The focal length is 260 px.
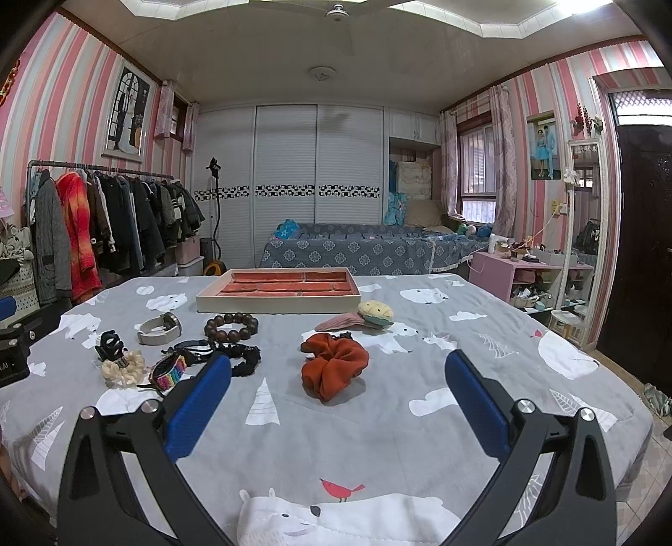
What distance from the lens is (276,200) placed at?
3584 mm

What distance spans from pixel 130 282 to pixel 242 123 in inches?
138.67

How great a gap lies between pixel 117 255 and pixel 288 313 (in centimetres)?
174.5

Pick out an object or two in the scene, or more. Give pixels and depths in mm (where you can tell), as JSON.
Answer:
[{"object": "rust scrunchie", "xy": [334, 366], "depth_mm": 250}, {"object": "plush clip", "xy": [361, 317], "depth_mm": 422}, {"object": "cream scrunchie", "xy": [126, 372], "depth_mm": 233}, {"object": "watch", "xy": [160, 329]}, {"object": "pink shelf", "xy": [521, 273], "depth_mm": 1603}, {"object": "wooden bead bracelet", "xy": [231, 326]}]

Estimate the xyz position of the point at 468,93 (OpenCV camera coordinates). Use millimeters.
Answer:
(1803, -2484, 2535)

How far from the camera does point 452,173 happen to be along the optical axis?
10.626 feet

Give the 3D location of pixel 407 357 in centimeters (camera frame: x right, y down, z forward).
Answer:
(9.5, 11.0, 33.0)

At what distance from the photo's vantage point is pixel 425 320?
1.443 feet

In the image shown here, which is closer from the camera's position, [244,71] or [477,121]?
[244,71]

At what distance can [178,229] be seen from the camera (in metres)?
2.179

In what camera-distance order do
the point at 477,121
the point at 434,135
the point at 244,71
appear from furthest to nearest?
1. the point at 434,135
2. the point at 477,121
3. the point at 244,71

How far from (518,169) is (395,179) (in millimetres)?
2041

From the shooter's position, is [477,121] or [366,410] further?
[477,121]

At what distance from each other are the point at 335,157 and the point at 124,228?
2.967 m

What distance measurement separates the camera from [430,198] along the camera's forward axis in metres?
3.893

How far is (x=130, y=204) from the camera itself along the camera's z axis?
1410 millimetres

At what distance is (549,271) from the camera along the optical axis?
5.429 feet

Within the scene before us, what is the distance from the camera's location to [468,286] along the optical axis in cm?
61.1
